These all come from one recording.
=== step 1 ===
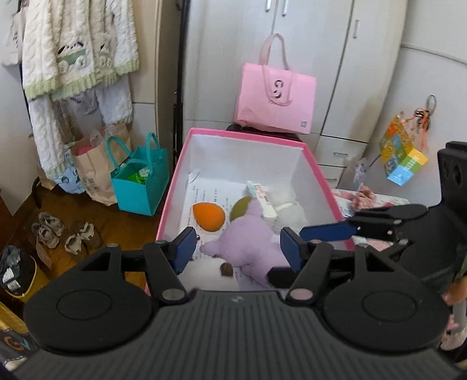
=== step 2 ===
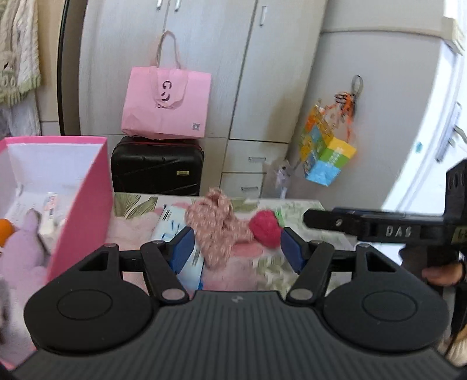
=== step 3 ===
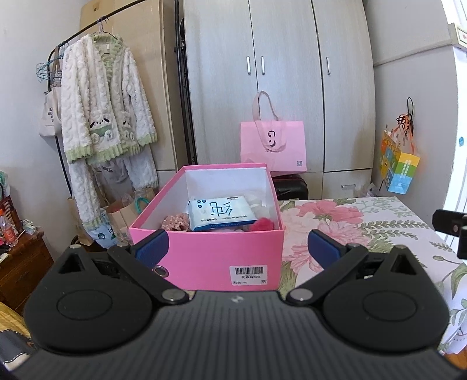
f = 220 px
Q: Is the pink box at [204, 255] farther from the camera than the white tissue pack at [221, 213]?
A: no
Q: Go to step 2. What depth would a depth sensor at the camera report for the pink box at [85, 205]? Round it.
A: 7 in
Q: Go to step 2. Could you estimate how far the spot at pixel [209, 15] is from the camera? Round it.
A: 27 in
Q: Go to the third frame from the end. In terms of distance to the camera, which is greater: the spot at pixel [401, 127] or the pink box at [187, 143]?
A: the spot at pixel [401, 127]
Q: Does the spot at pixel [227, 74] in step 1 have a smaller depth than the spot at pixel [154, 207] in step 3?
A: no
